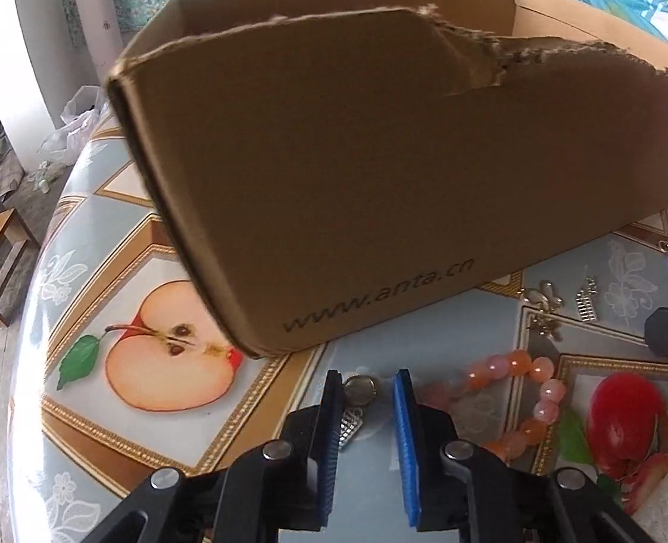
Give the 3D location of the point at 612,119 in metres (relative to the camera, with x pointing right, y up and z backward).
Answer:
(0.097, 0.057, -0.094)

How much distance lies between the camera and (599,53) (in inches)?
2.74

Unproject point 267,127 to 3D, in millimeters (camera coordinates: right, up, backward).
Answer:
(-14, 28, -67)

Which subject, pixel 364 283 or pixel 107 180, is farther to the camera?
pixel 107 180

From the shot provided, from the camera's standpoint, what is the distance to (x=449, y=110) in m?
0.077

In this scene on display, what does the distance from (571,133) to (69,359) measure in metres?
0.226

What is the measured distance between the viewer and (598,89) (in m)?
0.081

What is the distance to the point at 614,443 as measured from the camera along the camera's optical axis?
0.100 meters

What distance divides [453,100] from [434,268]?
67mm

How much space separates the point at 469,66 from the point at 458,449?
0.086 m

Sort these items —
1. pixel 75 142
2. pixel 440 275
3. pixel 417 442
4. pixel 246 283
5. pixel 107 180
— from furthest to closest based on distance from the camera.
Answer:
1. pixel 75 142
2. pixel 107 180
3. pixel 440 275
4. pixel 246 283
5. pixel 417 442

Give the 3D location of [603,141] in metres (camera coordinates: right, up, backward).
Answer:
(0.099, 0.051, -0.103)

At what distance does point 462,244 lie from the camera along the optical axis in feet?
0.404

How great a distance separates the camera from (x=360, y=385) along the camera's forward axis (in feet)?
0.420

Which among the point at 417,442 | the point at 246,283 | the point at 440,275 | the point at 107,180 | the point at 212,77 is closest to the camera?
the point at 212,77

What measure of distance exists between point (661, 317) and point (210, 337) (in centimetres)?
17.4

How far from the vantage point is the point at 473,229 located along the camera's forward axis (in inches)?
4.65

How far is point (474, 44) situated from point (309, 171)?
0.046 m

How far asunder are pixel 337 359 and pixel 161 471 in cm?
8.2

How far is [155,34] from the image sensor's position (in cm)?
8.2

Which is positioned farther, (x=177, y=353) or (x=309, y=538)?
(x=177, y=353)

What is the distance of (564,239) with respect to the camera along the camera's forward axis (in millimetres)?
152

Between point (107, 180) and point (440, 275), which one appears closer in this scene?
point (440, 275)
